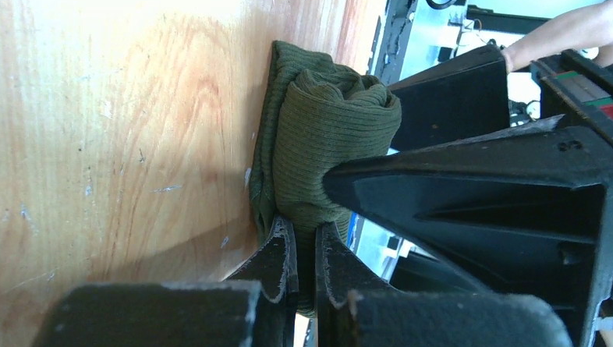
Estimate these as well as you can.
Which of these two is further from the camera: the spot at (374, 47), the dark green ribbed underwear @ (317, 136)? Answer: the spot at (374, 47)
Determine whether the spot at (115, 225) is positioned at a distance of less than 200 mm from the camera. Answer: yes
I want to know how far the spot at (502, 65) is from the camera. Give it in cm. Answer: It's roughly 14.3 cm from the lens.
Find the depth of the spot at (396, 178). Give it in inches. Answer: 4.2 in from the camera.
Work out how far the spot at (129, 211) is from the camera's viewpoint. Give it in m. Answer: It's roughly 0.082 m from the lens.
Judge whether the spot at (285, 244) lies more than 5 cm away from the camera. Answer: yes
